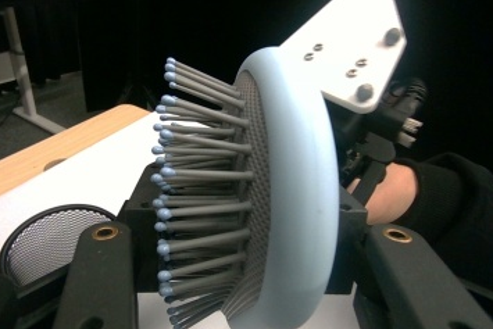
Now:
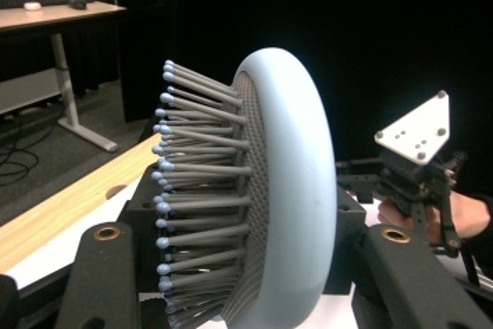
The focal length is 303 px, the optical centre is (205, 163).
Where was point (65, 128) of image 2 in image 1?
[21, 117]
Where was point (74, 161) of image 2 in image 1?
hidden
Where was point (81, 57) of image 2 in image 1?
[40, 43]
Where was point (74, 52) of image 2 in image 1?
[32, 37]
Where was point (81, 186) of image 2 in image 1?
[16, 159]
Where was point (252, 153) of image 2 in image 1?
moved
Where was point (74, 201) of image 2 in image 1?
[5, 175]
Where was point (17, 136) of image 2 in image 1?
out of view
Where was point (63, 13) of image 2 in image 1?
out of view
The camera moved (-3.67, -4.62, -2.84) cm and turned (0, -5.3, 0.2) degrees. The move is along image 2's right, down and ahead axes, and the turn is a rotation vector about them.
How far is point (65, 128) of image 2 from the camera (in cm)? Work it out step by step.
Match in image 1: (21, 117)
Lens distortion: small
Corrected for the turn = (21, 117) rotated by (0, 5.3, -0.2) degrees = (57, 120)
Parallax in x = 57 - 65 = -8 px, too small to triangulate
Estimated depth ≈ 184.8 cm
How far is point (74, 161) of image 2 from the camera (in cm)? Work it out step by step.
Match in image 1: hidden, so can't triangulate
Estimated depth ≈ 161.2 cm
